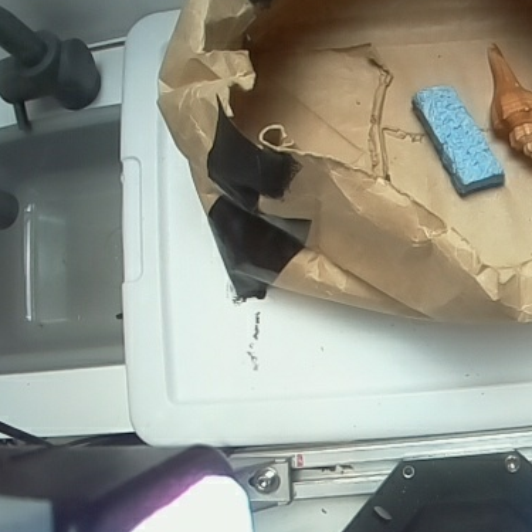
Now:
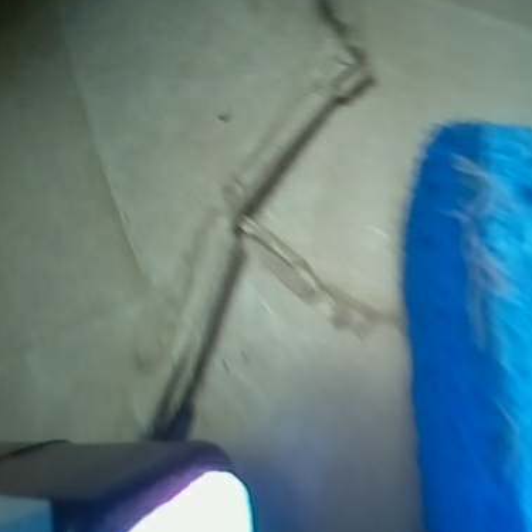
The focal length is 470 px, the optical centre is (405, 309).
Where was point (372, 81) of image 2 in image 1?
[393, 77]
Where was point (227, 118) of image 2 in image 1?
[359, 103]
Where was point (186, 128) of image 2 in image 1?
[349, 110]
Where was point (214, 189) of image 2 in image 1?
[365, 123]
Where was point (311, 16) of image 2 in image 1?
[367, 65]
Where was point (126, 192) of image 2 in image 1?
[342, 133]
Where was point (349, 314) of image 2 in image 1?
[415, 139]
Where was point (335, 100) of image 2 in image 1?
[385, 86]
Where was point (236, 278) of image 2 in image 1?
[382, 142]
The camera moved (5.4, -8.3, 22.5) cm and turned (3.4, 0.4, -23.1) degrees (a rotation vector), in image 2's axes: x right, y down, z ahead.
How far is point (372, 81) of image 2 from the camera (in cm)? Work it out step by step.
Match in image 1: (393, 77)
Lens distortion: small
With the camera's turn undone = (393, 77) rotated by (-3.4, -0.4, 23.1) degrees = (474, 123)
Parallax in x = 474 - 372 = 102 px
Pixels from centre = 474 - 405 = 69 px
Depth = (focal length × move right - pixels from centre × move ahead) / parallax = (470 × 5.4 - 69 × 22.5) / 102 = (2538 - 1552.5) / 102 = 985.5 / 102 = 9.7 cm
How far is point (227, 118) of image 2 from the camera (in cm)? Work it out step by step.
Match in image 1: (359, 103)
Lens distortion: small
With the camera's turn undone = (359, 103) rotated by (-3.4, -0.4, 23.1) degrees = (434, 133)
Parallax in x = 434 - 227 = 207 px
Pixels from centre = 434 - 405 = 29 px
Depth = (focal length × move right - pixels from centre × move ahead) / parallax = (470 × 5.4 - 29 × 22.5) / 207 = (2538 - 652.5) / 207 = 1885.5 / 207 = 9.1 cm
